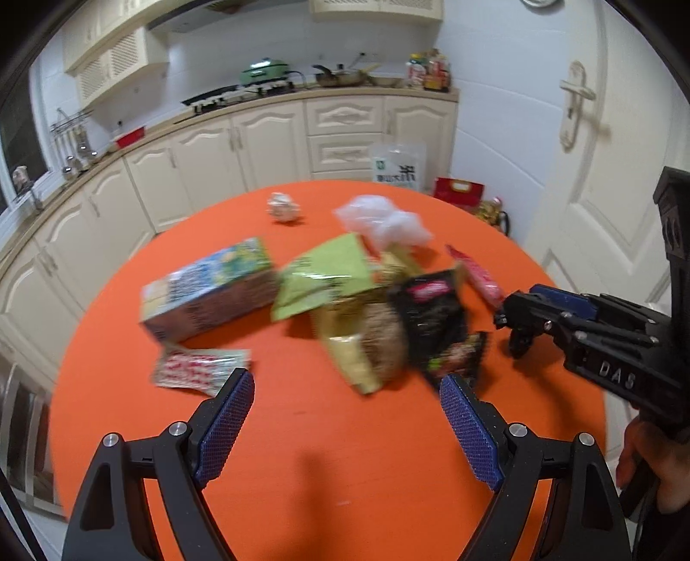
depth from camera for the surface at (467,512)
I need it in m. around 0.109 metres
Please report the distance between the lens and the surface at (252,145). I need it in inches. around 48.2 inches
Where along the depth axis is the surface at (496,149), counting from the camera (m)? around 0.878 metres
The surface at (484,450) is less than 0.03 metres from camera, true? no
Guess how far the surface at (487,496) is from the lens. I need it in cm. around 11.4 centimetres
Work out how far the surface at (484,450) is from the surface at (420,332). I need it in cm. around 10.3 centimetres
